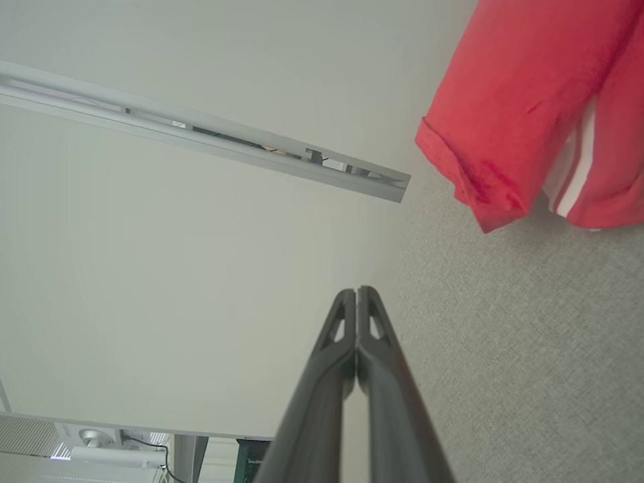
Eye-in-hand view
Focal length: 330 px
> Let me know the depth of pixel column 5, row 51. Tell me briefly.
The distance from the camera to pixel column 5, row 51 is 25.9 inches.
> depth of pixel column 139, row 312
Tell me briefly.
Looking through the camera, pixel column 139, row 312 is about 35.0 inches away.
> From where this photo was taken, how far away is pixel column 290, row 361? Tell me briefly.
From the viewpoint of this photo, pixel column 290, row 361 is 38.2 inches away.
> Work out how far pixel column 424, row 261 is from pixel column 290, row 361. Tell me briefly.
Taking depth into account, pixel column 424, row 261 and pixel column 290, row 361 are 29.3 inches apart.
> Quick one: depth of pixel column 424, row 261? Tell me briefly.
The camera is separated from pixel column 424, row 261 by 13.3 inches.
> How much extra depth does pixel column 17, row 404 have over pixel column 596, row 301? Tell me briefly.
Pixel column 17, row 404 is farther from the camera than pixel column 596, row 301 by 32.4 inches.
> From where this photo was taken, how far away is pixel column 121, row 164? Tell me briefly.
The distance from the camera to pixel column 121, row 164 is 30.0 inches.
